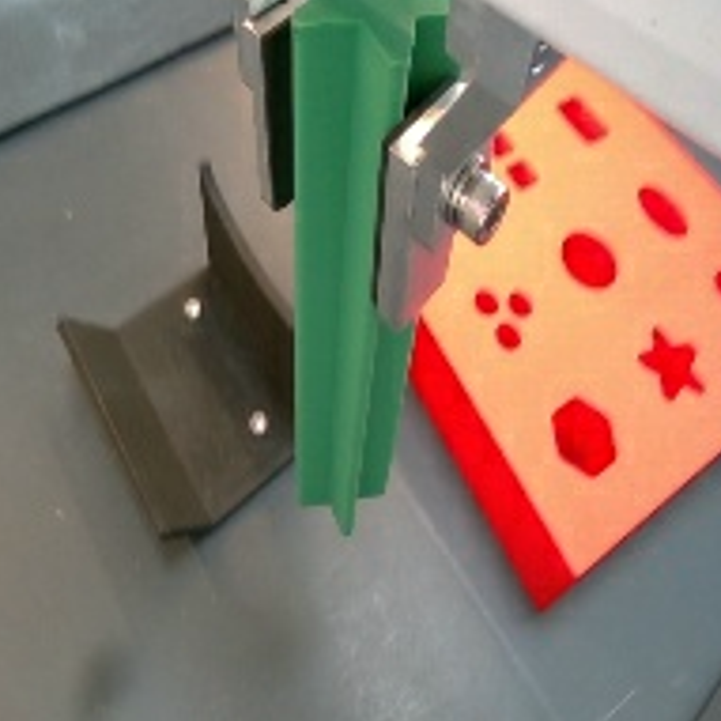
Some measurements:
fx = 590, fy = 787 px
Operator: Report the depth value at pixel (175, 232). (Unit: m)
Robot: Approximately 0.407 meters
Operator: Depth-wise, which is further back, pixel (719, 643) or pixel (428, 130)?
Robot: Pixel (719, 643)
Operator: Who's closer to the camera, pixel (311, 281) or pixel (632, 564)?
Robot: Pixel (311, 281)
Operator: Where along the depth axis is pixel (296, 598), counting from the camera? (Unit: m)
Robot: Approximately 0.317 meters
